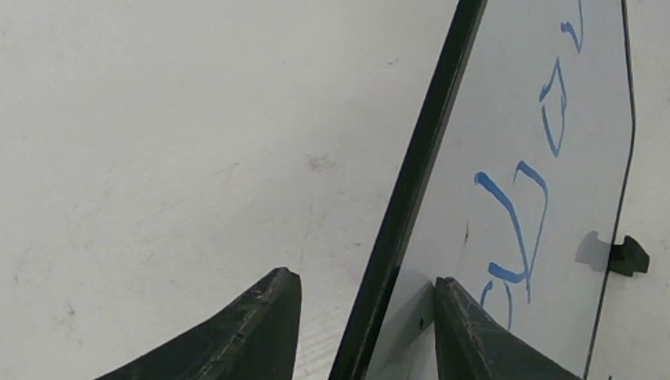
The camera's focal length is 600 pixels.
(1) Estimate the distance between the camera and the point at <149, 53>.
Solution: 481 mm
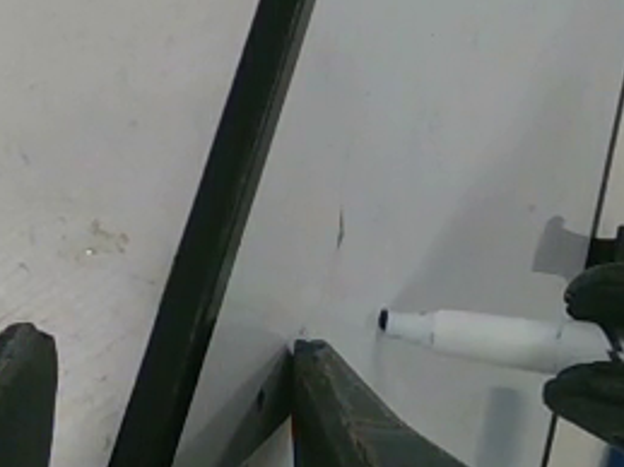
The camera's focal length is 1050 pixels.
(2) Estimate the distance between the camera and the point at <44, 80>.
Solution: 392 mm
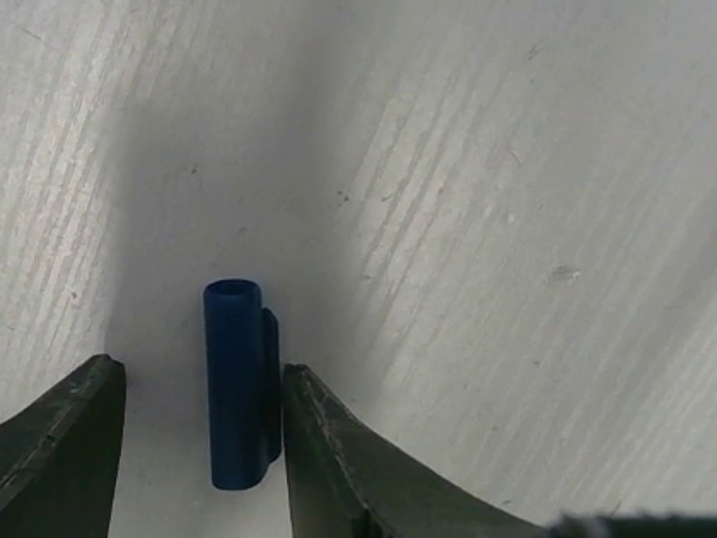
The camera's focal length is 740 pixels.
(3) Estimate the distance between the camera and the point at <422, 130>.
Solution: 136 mm
